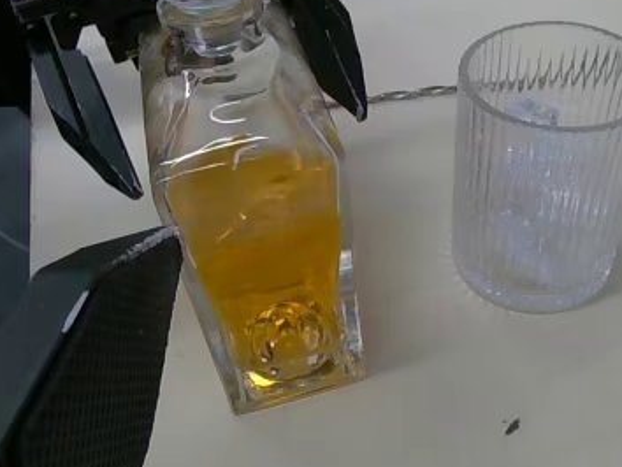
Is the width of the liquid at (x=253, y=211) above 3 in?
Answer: no
